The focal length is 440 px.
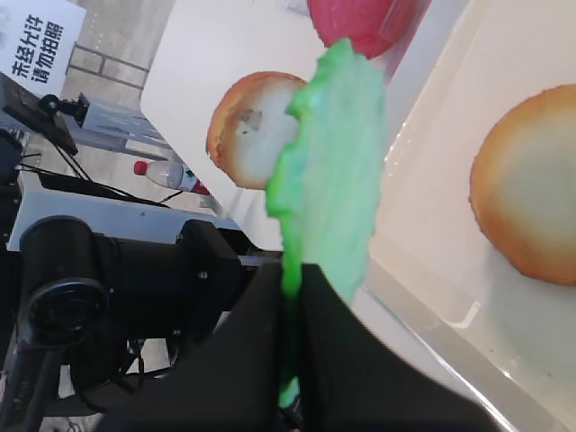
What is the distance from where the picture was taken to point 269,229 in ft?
1.361

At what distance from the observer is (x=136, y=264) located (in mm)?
422

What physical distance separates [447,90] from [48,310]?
352 millimetres

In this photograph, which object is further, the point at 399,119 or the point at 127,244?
the point at 127,244

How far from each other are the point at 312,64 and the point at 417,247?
202mm

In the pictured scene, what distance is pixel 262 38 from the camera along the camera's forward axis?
0.468 m

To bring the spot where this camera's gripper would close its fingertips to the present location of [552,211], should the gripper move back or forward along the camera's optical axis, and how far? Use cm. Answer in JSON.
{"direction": "forward", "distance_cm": 9.8}

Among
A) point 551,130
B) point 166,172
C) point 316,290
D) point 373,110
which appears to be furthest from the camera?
point 166,172

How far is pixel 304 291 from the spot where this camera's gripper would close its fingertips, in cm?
2.3

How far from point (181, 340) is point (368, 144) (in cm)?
38.6

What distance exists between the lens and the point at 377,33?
0.312 m

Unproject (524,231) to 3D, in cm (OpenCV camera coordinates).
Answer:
(12.0, 1.5, 22.8)

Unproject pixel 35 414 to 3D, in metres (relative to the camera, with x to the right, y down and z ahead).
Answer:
(-0.266, 0.221, 0.461)

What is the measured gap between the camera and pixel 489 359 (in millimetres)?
246

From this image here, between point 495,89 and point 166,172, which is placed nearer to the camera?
point 495,89

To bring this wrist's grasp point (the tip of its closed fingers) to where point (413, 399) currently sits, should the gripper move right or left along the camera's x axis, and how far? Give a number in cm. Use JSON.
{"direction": "right", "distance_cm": 1.7}

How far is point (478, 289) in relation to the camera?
0.843 feet

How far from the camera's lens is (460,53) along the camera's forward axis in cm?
29.2

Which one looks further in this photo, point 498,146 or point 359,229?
point 498,146

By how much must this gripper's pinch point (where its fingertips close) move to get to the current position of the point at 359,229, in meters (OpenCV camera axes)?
(0.025, -0.015, 0.036)

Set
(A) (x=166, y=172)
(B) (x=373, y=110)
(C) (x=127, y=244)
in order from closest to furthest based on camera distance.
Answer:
(B) (x=373, y=110) → (C) (x=127, y=244) → (A) (x=166, y=172)

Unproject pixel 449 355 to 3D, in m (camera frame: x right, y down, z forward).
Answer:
(0.090, 0.087, 0.250)

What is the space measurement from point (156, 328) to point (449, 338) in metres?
0.310

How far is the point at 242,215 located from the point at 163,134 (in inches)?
9.30

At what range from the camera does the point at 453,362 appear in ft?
0.808

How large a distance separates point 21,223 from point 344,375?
897 millimetres

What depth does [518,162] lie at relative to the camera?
23.7cm
